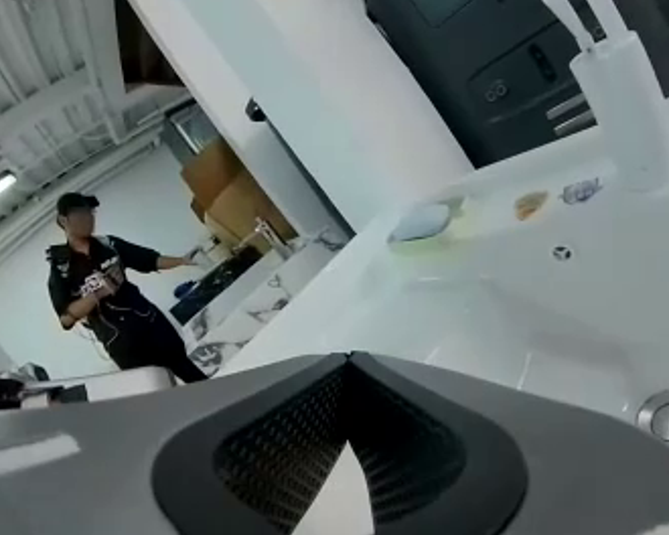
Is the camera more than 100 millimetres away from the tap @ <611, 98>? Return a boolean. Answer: True
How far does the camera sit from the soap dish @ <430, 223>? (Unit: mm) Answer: It's 372 millimetres away.
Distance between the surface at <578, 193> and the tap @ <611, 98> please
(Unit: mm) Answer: 98 millimetres or so.
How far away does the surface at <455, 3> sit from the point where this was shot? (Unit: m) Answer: About 0.439 metres from the camera.
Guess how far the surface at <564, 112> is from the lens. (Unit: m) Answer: Maybe 0.464 metres.
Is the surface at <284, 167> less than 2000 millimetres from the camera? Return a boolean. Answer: True
